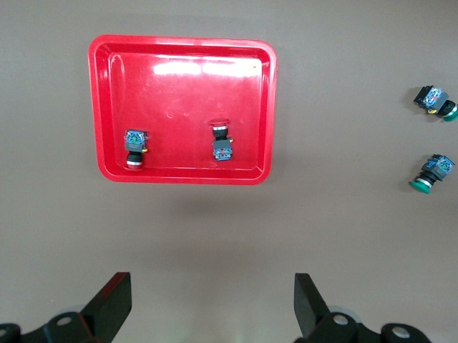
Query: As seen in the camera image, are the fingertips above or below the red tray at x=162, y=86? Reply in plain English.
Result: The fingertips appear below the red tray at x=162, y=86 in the camera image.
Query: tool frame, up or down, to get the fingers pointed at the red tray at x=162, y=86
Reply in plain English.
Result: It's up in the gripper's frame.
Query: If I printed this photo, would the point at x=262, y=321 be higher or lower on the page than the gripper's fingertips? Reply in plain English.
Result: In the photo, the point at x=262, y=321 appears lower than the gripper's fingertips.
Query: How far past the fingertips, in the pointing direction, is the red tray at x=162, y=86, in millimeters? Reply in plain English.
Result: Approximately 375 mm.
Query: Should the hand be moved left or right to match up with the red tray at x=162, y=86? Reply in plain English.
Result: That's left.
